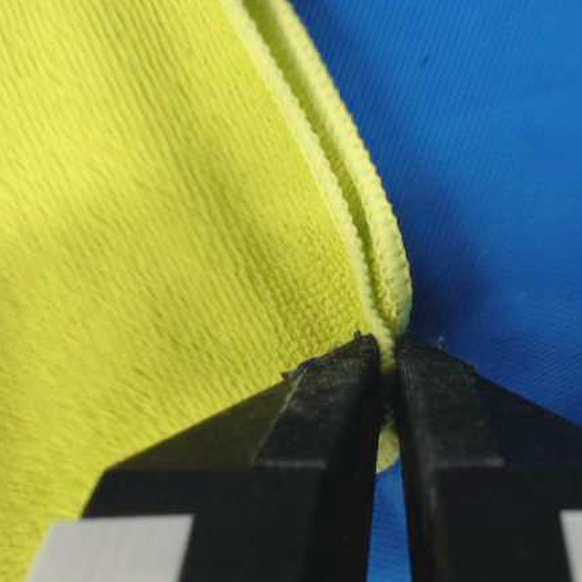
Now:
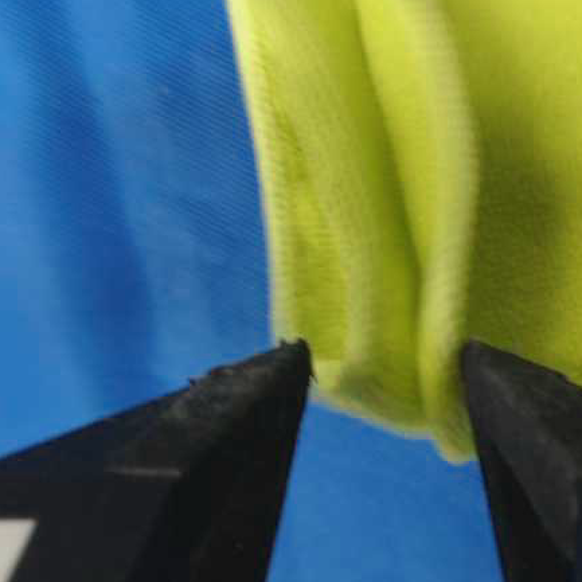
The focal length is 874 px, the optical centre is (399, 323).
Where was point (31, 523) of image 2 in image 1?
on the gripper
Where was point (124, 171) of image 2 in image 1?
out of view
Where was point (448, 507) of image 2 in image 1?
out of view
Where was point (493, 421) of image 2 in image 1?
on the gripper
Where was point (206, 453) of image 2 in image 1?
on the gripper
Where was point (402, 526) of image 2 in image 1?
out of view
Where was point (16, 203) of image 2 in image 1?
out of view
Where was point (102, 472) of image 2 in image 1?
on the gripper
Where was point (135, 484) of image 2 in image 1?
on the gripper
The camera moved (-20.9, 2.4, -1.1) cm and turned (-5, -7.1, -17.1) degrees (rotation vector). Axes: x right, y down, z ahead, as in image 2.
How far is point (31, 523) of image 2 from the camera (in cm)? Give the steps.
Same point in image 1: it moves with the camera, so can't triangulate
Depth by eye ≈ 7.8 cm
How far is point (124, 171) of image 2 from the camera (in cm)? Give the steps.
Same point in image 1: out of view, so can't triangulate
Depth by eye ≈ 22.5 cm
